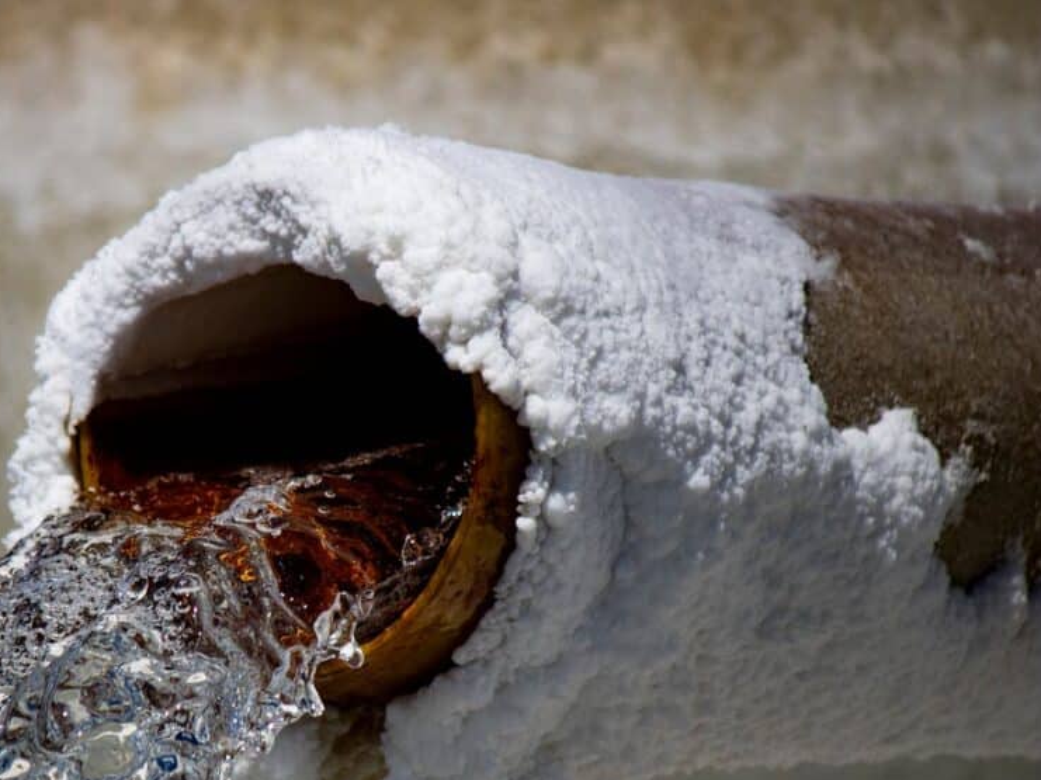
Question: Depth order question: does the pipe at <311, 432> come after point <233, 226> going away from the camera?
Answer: Yep

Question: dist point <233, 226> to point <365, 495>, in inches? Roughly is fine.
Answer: Best guess: 4 in.

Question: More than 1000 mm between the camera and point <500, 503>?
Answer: Nope

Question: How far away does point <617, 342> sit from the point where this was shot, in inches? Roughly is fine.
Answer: The depth is 29 in.

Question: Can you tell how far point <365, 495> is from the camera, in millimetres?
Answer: It's roughly 804 mm from the lens.

